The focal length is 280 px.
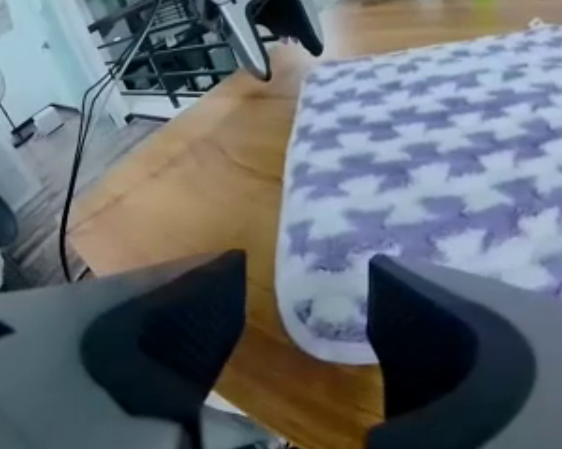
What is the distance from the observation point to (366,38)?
367 mm

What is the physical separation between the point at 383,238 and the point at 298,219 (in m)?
0.057

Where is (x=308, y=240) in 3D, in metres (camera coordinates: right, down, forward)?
(0.017, 0.010, 0.180)

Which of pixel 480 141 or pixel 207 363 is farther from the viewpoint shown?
pixel 480 141

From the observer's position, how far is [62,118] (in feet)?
12.173

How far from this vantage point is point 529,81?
186mm

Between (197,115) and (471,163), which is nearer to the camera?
(471,163)

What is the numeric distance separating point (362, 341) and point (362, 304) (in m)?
0.019

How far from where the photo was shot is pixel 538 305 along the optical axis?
55mm

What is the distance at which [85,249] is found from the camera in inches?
9.64

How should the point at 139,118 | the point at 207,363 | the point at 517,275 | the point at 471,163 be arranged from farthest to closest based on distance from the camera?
1. the point at 139,118
2. the point at 471,163
3. the point at 517,275
4. the point at 207,363

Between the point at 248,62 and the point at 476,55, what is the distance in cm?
27.2

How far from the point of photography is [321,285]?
16.0 centimetres

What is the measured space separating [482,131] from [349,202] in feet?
0.395

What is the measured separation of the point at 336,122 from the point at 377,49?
0.190m

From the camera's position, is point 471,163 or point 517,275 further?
point 471,163

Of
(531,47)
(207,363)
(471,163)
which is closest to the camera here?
(207,363)

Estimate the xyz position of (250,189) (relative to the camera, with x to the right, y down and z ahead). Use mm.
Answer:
(-25, -28, 233)

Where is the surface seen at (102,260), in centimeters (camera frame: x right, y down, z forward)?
(-14.8, 3.8, 23.0)

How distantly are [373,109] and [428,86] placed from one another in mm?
65

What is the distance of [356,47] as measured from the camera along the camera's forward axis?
353mm

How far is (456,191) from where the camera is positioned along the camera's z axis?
0.160 m

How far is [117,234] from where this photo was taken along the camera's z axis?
246mm
